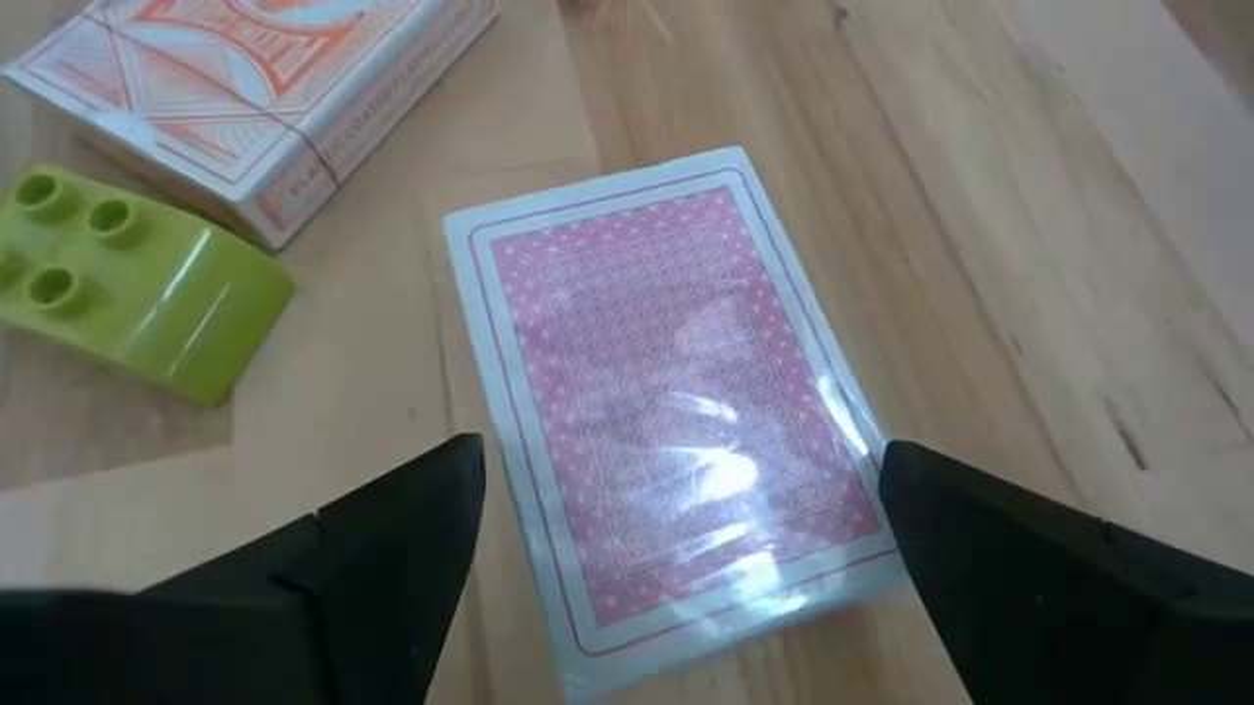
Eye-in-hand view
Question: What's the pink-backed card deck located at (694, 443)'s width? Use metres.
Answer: It's about 0.074 metres across.

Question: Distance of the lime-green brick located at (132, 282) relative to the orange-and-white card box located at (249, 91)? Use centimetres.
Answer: They're about 4.9 centimetres apart.

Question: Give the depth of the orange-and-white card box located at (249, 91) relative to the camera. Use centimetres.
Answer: 13.7 centimetres or so.

